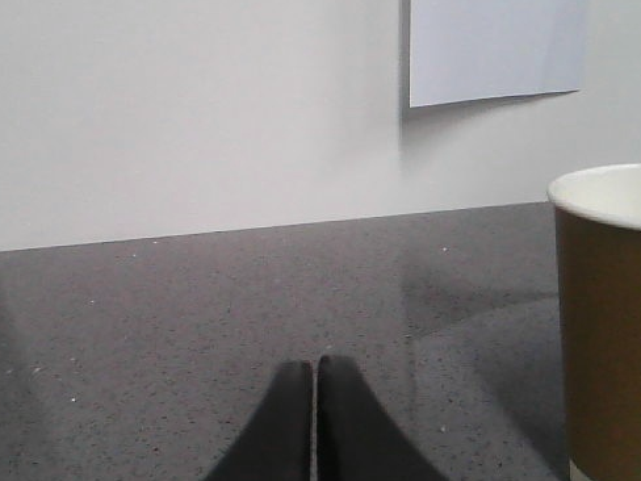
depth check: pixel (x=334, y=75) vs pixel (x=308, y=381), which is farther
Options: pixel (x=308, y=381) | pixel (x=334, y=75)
pixel (x=334, y=75)
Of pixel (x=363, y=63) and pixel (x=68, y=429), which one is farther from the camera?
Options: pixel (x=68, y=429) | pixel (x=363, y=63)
pixel (x=363, y=63)
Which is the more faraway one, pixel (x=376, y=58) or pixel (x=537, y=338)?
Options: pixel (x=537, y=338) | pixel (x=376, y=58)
pixel (x=376, y=58)
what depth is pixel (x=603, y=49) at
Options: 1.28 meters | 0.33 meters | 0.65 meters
0.65 meters
